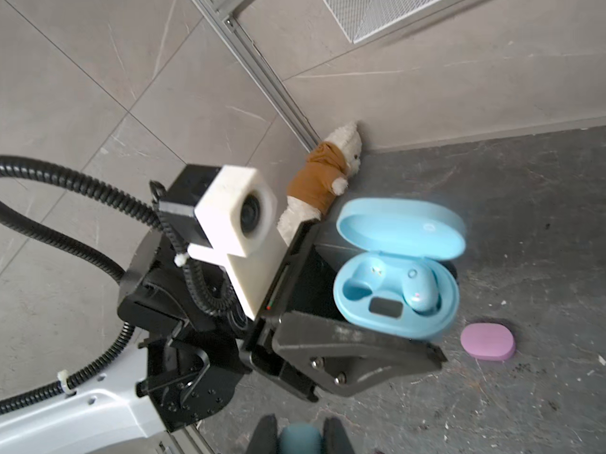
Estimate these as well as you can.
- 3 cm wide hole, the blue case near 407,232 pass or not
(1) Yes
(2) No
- 2
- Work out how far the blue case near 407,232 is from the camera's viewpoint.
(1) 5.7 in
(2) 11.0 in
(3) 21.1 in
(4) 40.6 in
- 1
